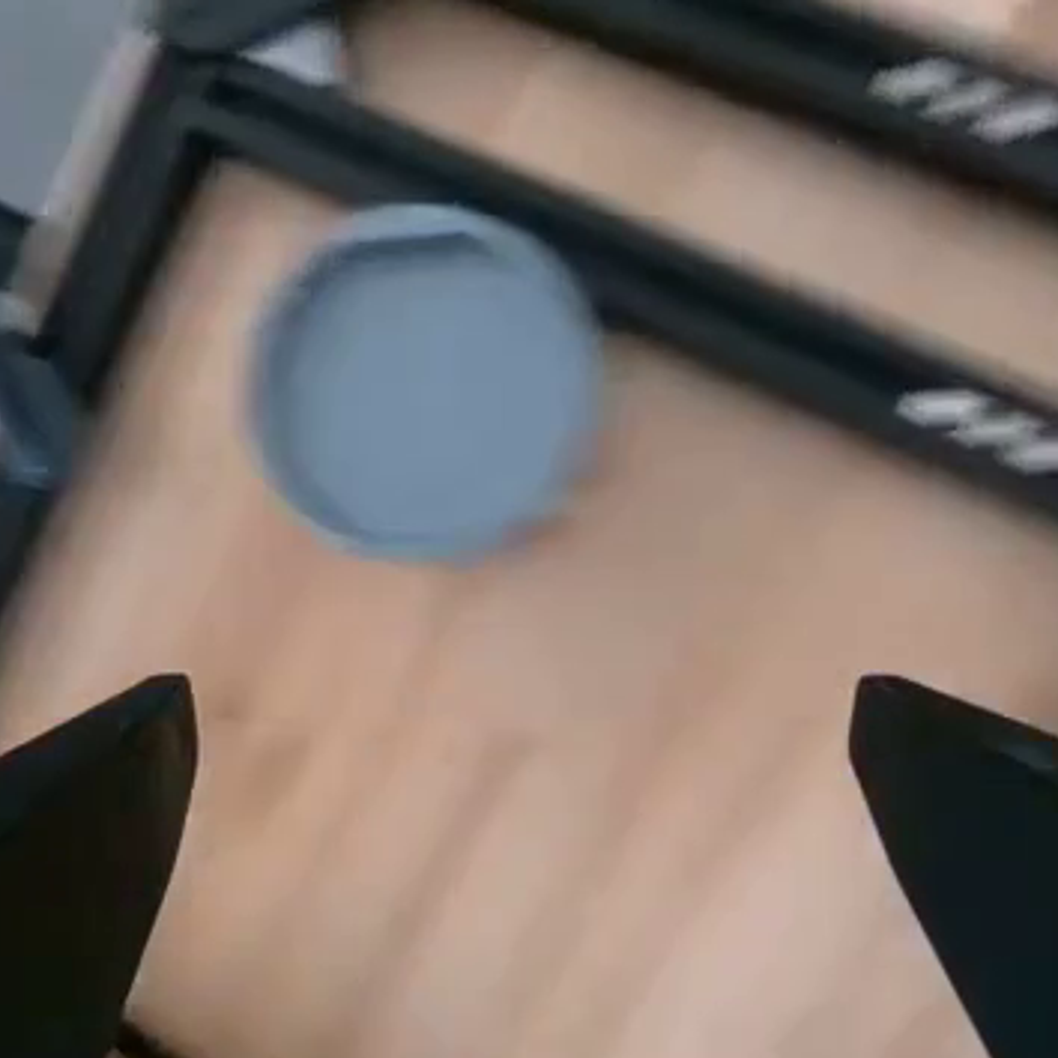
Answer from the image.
How far off is the grey-lidded can from whoever took this picture, in centimetres?
Answer: about 19.6 centimeters
Give me the width of the grey-lidded can, please. (Unit: centimetres)
Answer: about 6.8 centimeters
